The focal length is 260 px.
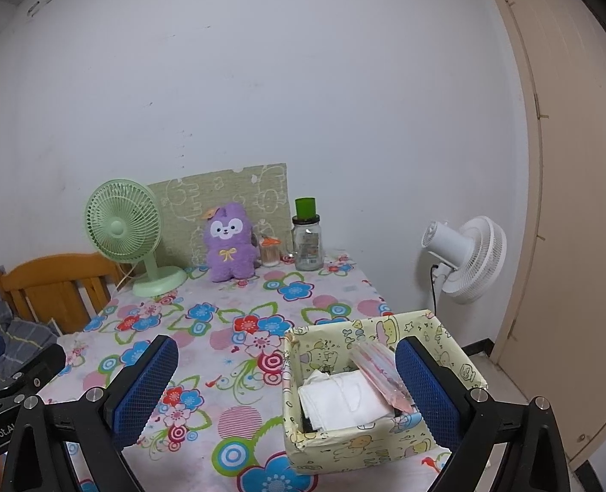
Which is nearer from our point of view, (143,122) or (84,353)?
(84,353)

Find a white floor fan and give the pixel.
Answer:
(465, 257)

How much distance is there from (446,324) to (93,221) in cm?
133.9

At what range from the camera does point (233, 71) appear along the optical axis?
626 millimetres

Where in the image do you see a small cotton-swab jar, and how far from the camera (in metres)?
(269, 251), 0.729 metres

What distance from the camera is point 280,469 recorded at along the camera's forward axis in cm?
20.7

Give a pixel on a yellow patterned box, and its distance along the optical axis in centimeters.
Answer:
(378, 385), 23.1 centimeters

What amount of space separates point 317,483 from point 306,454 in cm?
8.0

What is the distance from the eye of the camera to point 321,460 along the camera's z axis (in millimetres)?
171

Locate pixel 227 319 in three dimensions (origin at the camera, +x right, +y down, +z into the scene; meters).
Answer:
(-0.150, 0.147, 0.500)

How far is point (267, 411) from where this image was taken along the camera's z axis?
28.8 cm

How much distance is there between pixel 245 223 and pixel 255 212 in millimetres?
75

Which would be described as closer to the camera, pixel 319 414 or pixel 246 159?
pixel 319 414

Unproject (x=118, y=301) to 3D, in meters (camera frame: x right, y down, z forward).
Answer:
(-0.510, 0.147, 0.589)

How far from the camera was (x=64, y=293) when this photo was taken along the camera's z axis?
70.8cm

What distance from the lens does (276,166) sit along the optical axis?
29.09 inches

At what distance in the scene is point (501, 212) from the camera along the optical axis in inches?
34.42

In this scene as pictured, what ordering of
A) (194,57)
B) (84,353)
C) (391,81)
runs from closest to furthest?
(84,353) < (194,57) < (391,81)

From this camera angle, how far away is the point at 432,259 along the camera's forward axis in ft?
2.946
